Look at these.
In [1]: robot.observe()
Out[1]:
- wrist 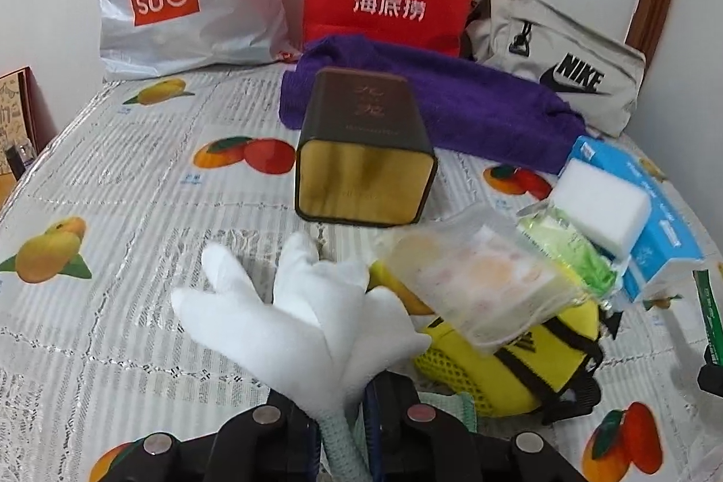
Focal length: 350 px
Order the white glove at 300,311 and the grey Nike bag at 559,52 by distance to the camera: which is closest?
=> the white glove
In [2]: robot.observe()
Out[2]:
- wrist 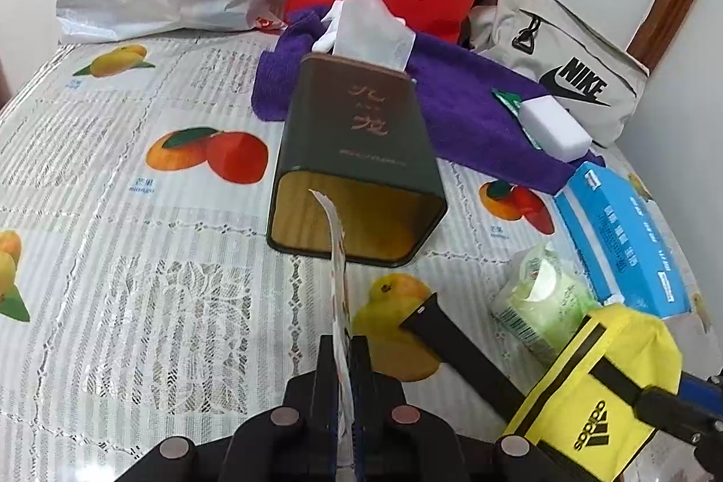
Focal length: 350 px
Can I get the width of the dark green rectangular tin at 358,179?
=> 7.5 centimetres
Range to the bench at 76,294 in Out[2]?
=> 14.2 centimetres
